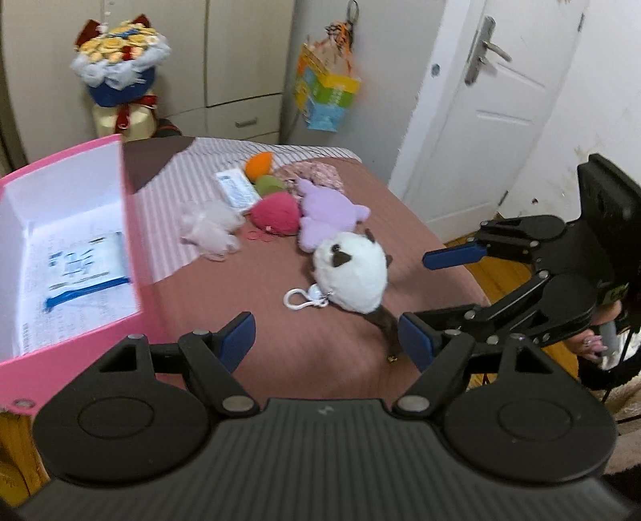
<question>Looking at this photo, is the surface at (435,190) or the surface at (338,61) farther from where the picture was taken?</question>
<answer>The surface at (435,190)</answer>
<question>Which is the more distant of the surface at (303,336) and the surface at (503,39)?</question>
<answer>The surface at (503,39)</answer>
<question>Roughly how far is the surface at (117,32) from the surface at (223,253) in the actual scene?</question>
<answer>Roughly 67.9 centimeters</answer>
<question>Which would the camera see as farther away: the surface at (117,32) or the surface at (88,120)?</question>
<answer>The surface at (88,120)</answer>
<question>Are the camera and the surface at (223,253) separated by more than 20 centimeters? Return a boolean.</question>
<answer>True</answer>
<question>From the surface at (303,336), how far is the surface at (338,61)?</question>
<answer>Roughly 79.9 centimeters</answer>
